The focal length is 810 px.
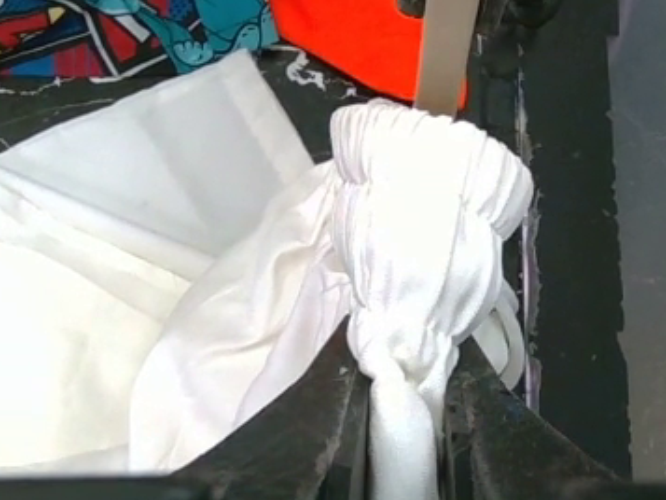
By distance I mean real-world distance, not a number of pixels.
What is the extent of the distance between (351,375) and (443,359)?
0.042 feet

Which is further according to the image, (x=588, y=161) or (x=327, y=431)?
(x=588, y=161)

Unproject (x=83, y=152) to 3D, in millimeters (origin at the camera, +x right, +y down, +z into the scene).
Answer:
(-125, -50, 422)

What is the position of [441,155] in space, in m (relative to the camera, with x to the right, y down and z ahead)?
(0.017, -0.015, 0.124)

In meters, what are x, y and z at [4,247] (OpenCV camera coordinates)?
(-0.154, -0.002, 0.401)

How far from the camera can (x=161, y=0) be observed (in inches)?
17.27

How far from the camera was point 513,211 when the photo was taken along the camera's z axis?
0.123 metres

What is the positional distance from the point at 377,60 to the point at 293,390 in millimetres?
360

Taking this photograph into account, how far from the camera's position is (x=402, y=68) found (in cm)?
44.0

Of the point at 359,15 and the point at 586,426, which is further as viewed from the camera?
the point at 359,15

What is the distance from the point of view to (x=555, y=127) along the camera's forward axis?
0.450 meters

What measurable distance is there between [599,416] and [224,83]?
265 millimetres

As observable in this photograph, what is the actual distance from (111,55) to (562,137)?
0.251 meters

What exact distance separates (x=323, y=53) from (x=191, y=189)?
10.4 centimetres

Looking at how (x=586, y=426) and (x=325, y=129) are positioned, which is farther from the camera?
(x=325, y=129)

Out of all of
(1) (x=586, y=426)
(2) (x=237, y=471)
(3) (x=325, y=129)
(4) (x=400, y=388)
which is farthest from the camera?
(3) (x=325, y=129)

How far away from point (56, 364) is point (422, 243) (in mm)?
316

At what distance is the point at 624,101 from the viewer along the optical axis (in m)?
0.457

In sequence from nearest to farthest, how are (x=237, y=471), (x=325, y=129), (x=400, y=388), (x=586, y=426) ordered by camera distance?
(x=237, y=471)
(x=400, y=388)
(x=586, y=426)
(x=325, y=129)

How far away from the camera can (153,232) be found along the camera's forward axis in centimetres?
41.4

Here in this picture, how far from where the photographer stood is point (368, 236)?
0.396 feet

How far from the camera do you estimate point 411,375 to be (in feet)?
0.358

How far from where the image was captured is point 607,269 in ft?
1.416
